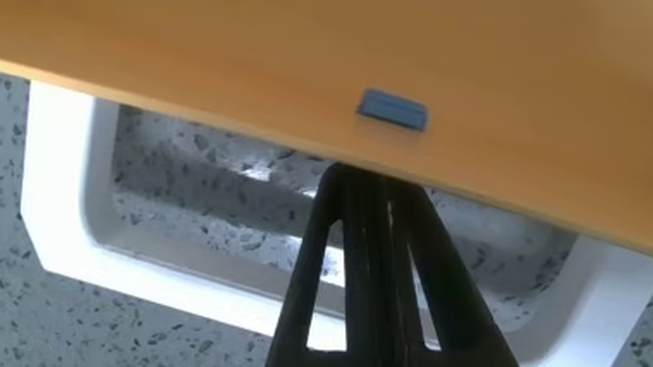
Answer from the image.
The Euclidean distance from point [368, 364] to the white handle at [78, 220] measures 97 mm.
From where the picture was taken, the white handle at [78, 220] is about 144 mm away.
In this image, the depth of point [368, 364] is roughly 80 mm.
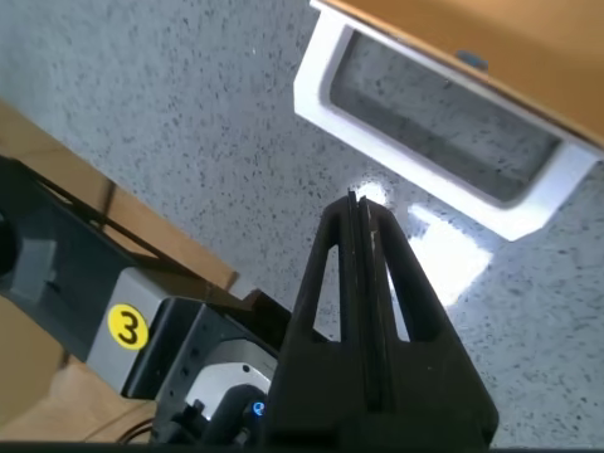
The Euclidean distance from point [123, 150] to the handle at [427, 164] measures 239 mm.
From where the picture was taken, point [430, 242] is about 246 mm away.
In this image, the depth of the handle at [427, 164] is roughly 218 mm.
